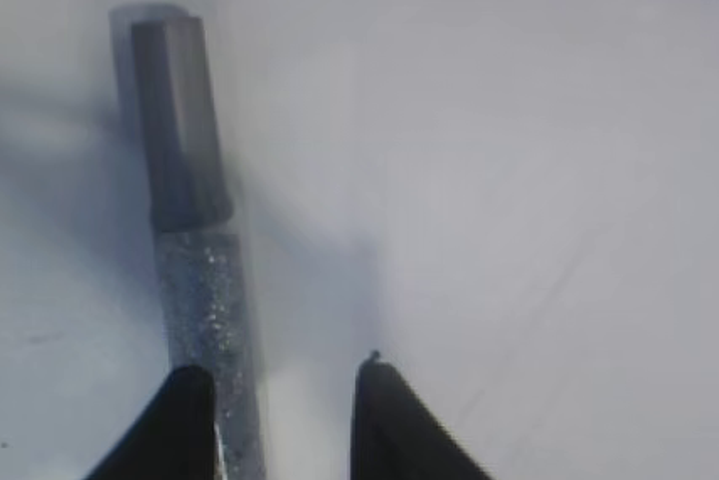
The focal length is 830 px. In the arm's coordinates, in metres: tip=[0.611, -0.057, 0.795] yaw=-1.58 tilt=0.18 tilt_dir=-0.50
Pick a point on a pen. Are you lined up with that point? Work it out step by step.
Pen: at (189, 285)
Going straight down, the gripper lands at: (270, 351)
Gap right in the picture ≈ -0.014 m
Gap up in the picture ≈ 0.014 m
Picture right, in the arm's axes = (cos(yaw), sin(yaw)) = (cos(-1.58), sin(-1.58)) = (-0.009, -1.000)
Picture up, in the arm's axes = (-sin(yaw), cos(yaw)) = (1.000, -0.009)
Move = gap right × picture right + gap up × picture up = -0.014 × (-0.009, -1.000) + 0.014 × (1.000, -0.009) = (0.014, 0.014) m
Goal = tip + move = (0.611, -0.057) + (0.014, 0.014) = (0.625, -0.043) m
Length of the move = √(0.014² + 0.014²) = 0.01980 m
Lined up (within 0.02 m)? 0.01980 < 0.02, so yes
